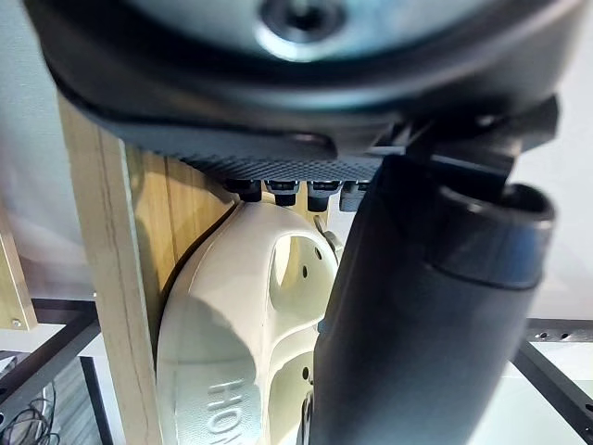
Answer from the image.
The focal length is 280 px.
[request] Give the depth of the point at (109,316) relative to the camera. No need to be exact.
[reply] 3 inches
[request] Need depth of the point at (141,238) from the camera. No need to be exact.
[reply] 3 inches
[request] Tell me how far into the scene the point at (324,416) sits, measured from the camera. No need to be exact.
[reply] 2 inches
